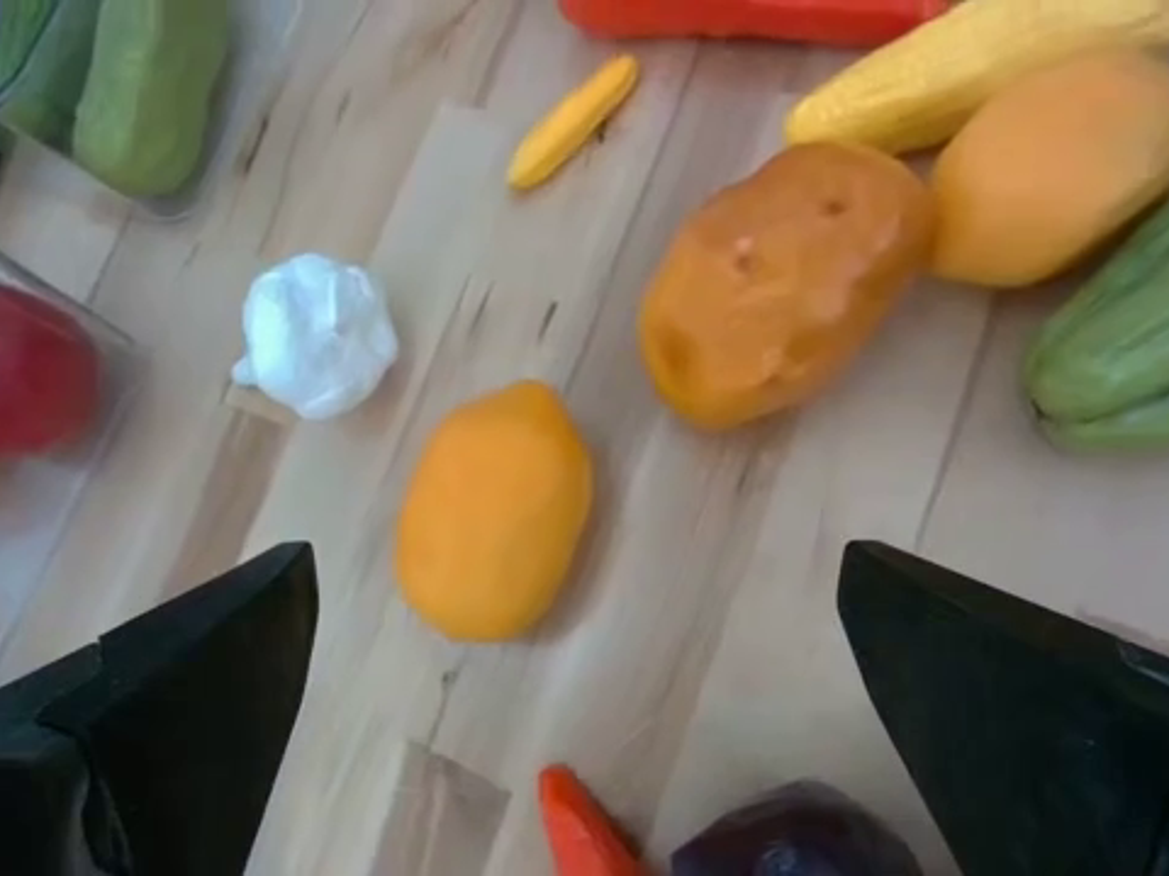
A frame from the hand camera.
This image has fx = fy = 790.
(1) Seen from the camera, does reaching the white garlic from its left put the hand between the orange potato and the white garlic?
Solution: no
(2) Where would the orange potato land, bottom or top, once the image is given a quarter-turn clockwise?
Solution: bottom
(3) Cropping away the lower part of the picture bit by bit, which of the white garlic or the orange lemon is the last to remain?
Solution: the white garlic
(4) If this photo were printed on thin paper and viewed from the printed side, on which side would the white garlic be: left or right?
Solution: left
